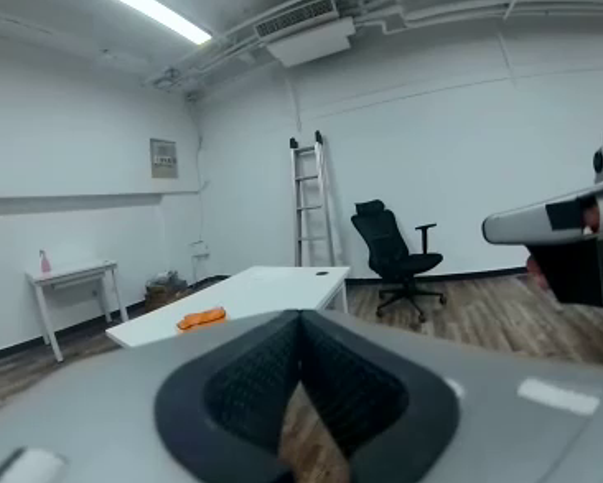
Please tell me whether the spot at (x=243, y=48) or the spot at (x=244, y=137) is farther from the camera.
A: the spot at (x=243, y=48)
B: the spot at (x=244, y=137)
B
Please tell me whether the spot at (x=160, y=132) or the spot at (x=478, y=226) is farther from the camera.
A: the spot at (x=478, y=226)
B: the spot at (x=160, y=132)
B
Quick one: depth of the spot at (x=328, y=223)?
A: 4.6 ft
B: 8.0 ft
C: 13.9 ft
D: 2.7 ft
B
